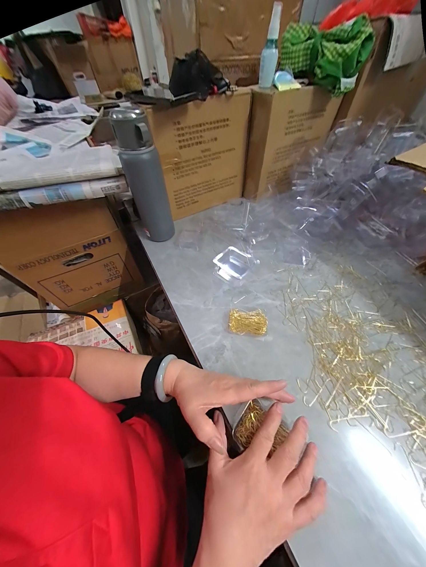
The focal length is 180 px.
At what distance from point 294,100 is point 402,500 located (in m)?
0.774

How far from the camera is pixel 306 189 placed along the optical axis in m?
0.571

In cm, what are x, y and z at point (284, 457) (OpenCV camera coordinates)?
(8.2, 20.2, 21.4)

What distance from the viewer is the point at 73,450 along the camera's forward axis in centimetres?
17.9

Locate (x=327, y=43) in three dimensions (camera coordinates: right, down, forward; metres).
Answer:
(0.268, -0.561, 0.432)

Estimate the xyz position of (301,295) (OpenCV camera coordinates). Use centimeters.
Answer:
(19.4, 2.7, 40.5)

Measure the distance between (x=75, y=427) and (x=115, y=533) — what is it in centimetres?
9.8

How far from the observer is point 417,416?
0.272 metres

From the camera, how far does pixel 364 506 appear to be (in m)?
0.221

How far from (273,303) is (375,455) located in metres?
0.258

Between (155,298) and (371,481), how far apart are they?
0.742 metres

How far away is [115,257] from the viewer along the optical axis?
0.669 meters

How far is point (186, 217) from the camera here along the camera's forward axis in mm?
611

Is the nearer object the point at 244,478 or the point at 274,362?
the point at 244,478

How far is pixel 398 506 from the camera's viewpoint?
22.0cm

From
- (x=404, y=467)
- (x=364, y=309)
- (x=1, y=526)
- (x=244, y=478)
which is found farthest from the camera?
(x=364, y=309)

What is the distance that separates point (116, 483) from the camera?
0.629 feet

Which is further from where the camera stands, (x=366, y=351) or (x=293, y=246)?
(x=293, y=246)

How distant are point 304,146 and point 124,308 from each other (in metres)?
0.857

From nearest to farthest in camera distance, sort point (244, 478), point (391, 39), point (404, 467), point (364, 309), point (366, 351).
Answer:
1. point (244, 478)
2. point (404, 467)
3. point (366, 351)
4. point (364, 309)
5. point (391, 39)

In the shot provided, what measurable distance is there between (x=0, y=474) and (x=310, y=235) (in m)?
0.628

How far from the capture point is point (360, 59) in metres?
0.420
